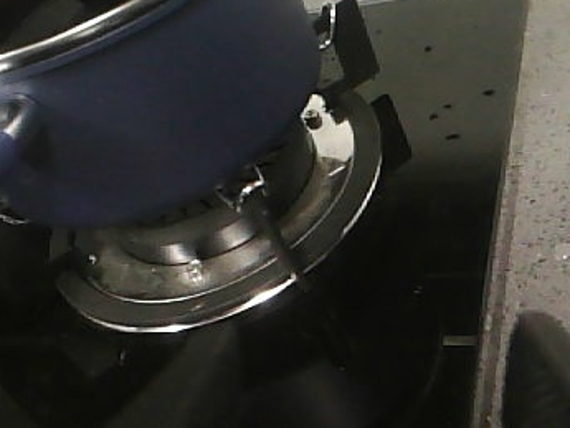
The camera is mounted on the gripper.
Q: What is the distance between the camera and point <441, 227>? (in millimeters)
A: ~357 millimeters
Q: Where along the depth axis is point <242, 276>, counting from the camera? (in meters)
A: ~0.373 meters
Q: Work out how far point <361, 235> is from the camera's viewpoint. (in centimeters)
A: ~37.3 centimeters
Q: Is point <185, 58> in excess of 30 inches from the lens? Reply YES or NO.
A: NO
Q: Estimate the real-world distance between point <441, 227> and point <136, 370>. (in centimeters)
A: ~14.7 centimeters
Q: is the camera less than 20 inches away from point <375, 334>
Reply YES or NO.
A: YES
